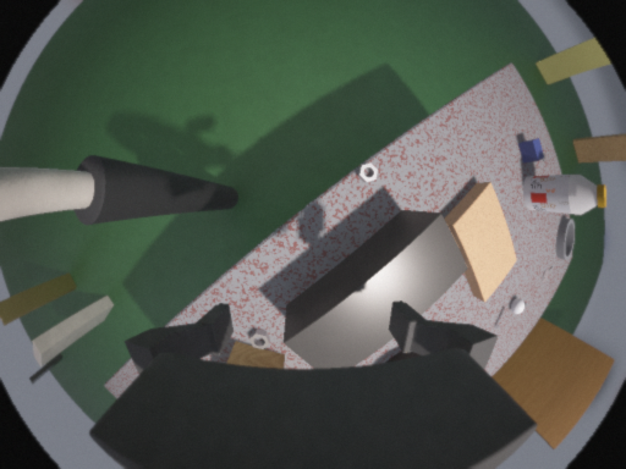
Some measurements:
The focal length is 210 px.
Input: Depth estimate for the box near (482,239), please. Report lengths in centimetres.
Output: Maybe 19.2 cm.
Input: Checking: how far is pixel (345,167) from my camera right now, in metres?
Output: Maybe 0.794 m.
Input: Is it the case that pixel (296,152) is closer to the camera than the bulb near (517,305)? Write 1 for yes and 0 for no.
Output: 0
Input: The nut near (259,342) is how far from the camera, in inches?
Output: Maybe 8.3 in.
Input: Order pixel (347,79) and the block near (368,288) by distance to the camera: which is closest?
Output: The block near (368,288) is closest.
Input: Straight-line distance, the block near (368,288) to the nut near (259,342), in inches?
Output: They're about 5.7 in apart.
